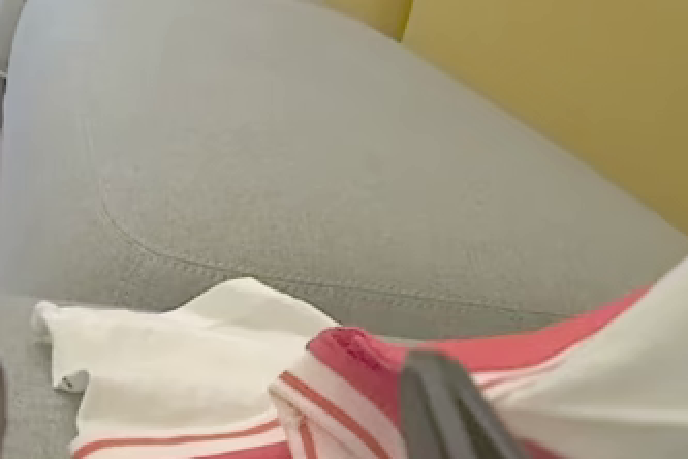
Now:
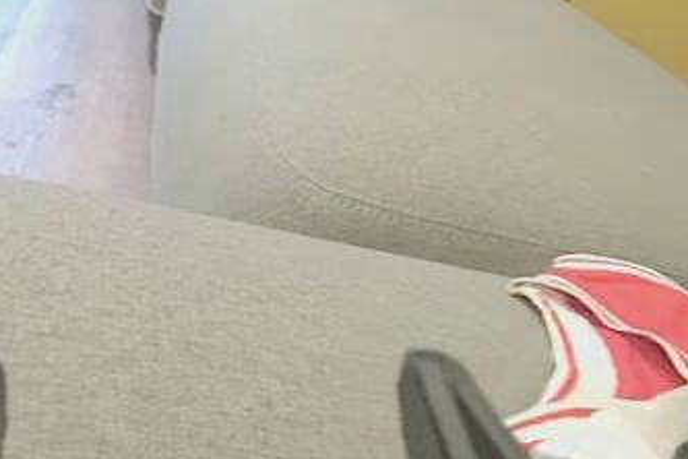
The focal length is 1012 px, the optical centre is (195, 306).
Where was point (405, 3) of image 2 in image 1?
[236, 55]
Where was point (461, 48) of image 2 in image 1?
[291, 98]
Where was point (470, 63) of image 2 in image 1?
[299, 112]
